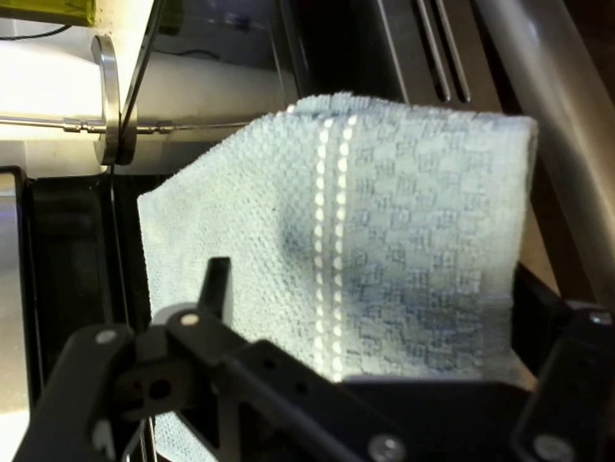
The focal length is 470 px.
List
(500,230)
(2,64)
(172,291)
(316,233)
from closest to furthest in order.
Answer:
(500,230)
(316,233)
(172,291)
(2,64)

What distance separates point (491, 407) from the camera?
3.64 inches

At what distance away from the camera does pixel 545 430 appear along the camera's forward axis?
7.6 centimetres

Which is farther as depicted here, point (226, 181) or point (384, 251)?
point (226, 181)

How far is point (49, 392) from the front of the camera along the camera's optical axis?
8.8 centimetres

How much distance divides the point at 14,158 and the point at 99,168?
125 millimetres

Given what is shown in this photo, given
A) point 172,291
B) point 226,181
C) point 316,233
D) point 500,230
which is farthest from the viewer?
point 172,291

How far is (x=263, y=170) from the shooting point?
0.193 m

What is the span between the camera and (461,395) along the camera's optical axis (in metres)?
0.095

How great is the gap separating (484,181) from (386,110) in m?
0.042

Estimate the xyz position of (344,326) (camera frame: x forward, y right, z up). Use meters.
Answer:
(0.161, 0.013, -0.032)

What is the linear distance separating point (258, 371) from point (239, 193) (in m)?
0.140

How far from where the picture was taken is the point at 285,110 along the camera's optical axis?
0.209 meters

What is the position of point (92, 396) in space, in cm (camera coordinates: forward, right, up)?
(8.7, -4.1, -3.1)

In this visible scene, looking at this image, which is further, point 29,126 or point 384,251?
point 29,126

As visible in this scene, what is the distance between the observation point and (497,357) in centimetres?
13.9

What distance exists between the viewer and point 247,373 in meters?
0.089

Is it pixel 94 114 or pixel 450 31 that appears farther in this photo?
pixel 94 114

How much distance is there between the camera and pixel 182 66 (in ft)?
1.106

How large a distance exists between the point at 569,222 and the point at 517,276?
5.1 cm

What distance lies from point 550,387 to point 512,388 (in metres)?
0.011

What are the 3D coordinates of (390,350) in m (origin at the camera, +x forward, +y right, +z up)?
(0.152, 0.026, -0.038)

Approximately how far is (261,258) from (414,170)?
86mm
